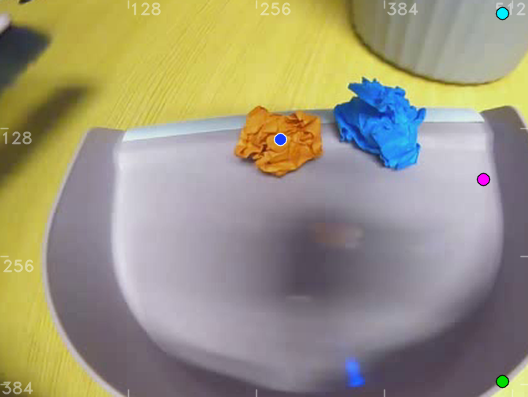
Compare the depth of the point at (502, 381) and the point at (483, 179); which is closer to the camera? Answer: the point at (502, 381)
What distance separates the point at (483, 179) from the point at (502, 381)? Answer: 10.6 centimetres
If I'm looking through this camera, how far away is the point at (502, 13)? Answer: 19.2 centimetres
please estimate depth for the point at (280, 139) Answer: 18.1 centimetres
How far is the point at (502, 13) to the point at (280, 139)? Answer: 17.3 centimetres
